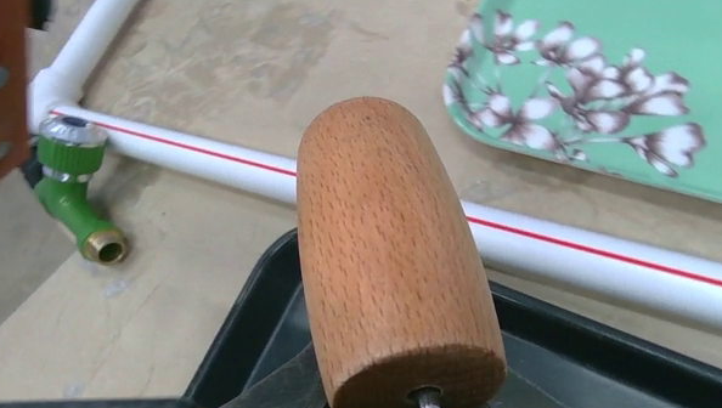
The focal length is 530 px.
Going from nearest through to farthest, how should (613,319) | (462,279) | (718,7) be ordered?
(462,279), (613,319), (718,7)

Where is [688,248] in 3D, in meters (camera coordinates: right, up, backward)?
(0.146, -0.020, -0.222)

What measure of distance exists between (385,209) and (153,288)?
0.301 meters

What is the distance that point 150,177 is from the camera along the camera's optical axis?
0.391 m

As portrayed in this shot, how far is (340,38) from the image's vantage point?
0.373 meters

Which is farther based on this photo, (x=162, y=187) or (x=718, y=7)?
(x=162, y=187)

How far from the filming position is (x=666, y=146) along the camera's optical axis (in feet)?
0.794

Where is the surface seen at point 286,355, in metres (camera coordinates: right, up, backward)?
(-0.040, -0.081, -0.282)

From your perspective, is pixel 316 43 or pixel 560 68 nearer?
pixel 560 68

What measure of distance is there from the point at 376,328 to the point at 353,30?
33.1 cm

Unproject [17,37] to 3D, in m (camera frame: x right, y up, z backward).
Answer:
(-0.073, 0.035, -0.121)

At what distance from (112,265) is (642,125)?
1.108 ft

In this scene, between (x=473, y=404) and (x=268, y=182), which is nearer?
(x=473, y=404)

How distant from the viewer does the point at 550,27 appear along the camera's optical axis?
0.300m

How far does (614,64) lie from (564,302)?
132 mm

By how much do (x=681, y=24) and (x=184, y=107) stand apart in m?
0.330

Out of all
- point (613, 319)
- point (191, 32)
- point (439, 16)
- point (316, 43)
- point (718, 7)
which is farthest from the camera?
point (191, 32)

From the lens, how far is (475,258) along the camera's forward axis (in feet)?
0.271

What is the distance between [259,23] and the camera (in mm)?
417

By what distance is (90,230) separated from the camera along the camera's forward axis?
35.6 cm

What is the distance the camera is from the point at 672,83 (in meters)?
0.254

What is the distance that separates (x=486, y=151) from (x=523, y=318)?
0.101 meters

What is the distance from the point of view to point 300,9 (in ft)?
1.328
